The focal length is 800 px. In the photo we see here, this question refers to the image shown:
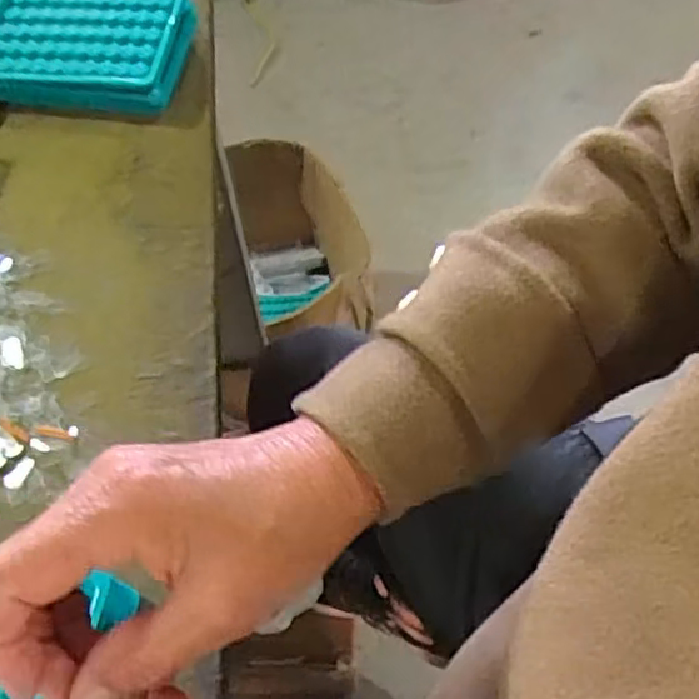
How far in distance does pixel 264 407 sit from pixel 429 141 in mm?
1104

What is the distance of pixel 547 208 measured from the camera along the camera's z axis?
0.32 metres

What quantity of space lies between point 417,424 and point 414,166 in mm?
1289

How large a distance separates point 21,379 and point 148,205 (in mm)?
130

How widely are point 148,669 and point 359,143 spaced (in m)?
1.37

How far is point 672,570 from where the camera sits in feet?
0.70

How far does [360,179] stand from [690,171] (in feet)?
3.96

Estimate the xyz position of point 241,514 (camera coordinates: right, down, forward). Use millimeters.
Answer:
(-34, 52, 249)

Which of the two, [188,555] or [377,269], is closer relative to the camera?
[188,555]

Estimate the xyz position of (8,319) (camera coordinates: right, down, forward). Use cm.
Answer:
(-18.4, -1.6, 43.8)

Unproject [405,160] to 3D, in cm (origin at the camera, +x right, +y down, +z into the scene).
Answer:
(10.4, -34.7, 151.8)

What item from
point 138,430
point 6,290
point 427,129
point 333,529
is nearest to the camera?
point 333,529

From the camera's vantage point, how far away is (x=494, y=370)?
28.5 cm

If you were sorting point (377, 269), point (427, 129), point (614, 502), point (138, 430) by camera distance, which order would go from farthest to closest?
1. point (427, 129)
2. point (377, 269)
3. point (138, 430)
4. point (614, 502)

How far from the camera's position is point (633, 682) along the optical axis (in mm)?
205

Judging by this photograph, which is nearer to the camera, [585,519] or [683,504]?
[683,504]

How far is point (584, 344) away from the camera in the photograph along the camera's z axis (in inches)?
11.57

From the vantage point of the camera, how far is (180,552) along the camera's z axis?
24.2 cm

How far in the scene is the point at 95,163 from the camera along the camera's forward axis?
49.9 cm

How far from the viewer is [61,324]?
1.430 ft

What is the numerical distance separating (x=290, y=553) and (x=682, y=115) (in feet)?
0.70

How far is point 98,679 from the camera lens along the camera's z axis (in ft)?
0.80

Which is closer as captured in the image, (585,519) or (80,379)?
(585,519)
